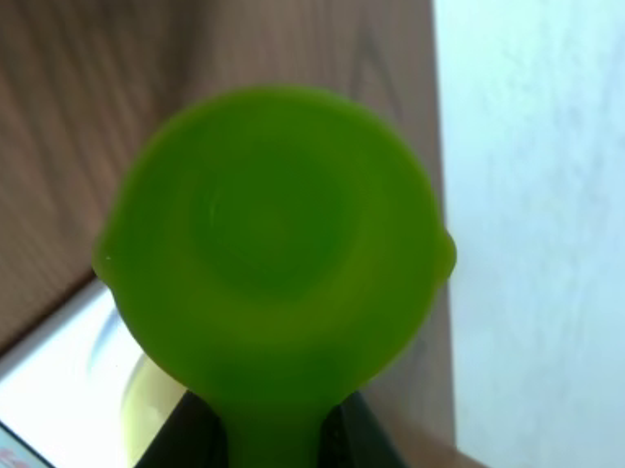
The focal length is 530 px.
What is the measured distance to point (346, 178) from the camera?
2.81 inches

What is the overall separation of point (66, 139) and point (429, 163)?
15.01 inches

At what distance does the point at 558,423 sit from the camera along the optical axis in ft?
2.431

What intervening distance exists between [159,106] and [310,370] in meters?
0.217

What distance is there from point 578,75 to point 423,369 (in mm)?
437

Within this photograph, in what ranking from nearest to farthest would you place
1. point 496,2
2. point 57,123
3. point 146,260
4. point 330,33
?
point 146,260, point 57,123, point 330,33, point 496,2

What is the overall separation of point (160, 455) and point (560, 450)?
2.810 ft

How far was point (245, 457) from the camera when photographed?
0.078 metres

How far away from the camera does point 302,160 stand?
0.230 feet

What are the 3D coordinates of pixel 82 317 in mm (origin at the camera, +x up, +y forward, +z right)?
(-38, 240, -107)

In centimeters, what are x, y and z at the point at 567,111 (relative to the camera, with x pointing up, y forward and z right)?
(9.9, 43.5, 20.3)

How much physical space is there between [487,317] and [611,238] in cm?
22.1

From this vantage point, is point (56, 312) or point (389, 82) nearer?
point (56, 312)

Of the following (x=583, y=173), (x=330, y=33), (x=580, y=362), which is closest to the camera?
(x=330, y=33)

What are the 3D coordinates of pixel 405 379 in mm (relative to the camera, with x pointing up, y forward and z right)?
(-183, 683, 115)

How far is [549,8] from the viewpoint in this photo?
1.271ft

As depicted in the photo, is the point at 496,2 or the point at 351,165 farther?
the point at 496,2

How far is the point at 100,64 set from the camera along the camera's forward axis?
0.746 ft

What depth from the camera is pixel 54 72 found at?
0.213m

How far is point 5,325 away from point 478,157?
0.429 meters

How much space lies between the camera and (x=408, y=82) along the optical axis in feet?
1.474

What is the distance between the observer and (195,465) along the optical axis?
0.063 meters

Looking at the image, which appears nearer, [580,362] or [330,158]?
[330,158]
